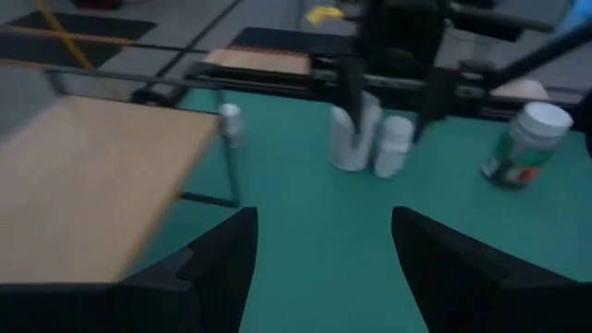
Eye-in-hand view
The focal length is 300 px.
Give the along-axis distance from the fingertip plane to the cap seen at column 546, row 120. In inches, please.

About 10.4 inches

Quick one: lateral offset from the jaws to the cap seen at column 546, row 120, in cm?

Right by 29.0 centimeters

